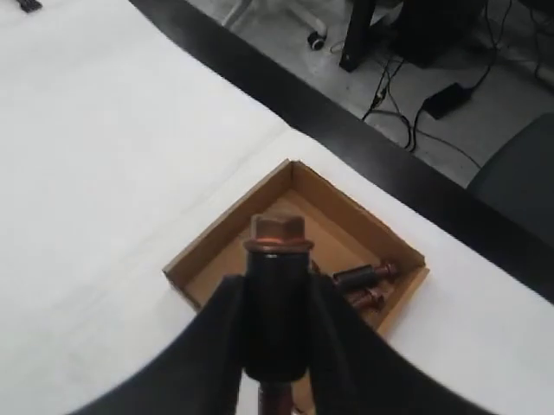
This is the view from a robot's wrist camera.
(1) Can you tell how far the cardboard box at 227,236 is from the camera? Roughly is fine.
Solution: roughly 36 centimetres
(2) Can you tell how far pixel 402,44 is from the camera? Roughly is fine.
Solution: roughly 150 centimetres
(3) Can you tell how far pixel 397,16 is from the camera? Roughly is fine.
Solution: roughly 145 centimetres
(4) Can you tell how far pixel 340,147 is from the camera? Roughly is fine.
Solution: roughly 45 centimetres
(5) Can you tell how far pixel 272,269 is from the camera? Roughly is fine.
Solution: roughly 11 centimetres
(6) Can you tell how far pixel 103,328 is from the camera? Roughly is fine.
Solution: roughly 34 centimetres
